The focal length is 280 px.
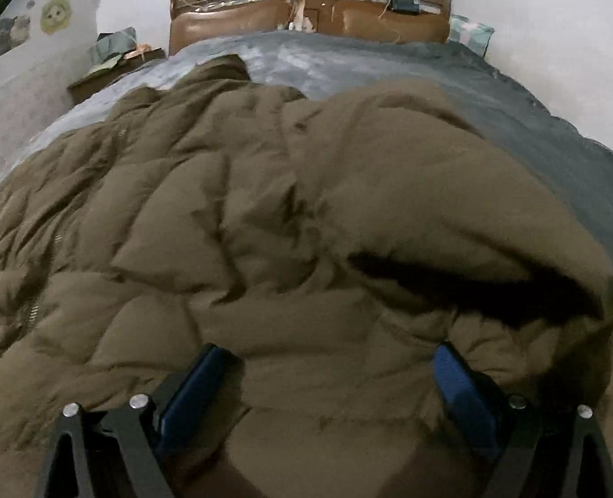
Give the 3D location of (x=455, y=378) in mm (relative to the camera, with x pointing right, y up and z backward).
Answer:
(53, -46, -80)

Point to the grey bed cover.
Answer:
[572,151]

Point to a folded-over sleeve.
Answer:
(482, 223)

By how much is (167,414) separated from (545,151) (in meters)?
0.567

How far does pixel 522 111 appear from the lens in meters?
0.500

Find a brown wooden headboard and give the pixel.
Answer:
(308,17)

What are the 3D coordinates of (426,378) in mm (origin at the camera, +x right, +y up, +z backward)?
(49, -53, -97)

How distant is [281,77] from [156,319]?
60.8 centimetres

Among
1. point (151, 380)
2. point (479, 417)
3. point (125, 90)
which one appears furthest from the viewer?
point (125, 90)

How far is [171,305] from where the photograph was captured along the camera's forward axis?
121 millimetres

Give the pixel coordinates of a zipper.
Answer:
[36, 308]

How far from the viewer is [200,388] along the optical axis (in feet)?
0.274

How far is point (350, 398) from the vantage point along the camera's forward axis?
0.095 m

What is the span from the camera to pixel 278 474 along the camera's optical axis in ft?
0.233

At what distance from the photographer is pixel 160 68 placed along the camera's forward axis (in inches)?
35.70

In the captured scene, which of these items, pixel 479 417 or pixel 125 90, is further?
pixel 125 90

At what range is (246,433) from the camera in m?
0.086

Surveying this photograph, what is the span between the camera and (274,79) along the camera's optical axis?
539mm

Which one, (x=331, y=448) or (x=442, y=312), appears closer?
(x=331, y=448)

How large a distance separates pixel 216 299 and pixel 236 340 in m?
0.021

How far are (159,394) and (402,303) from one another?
3.92 inches
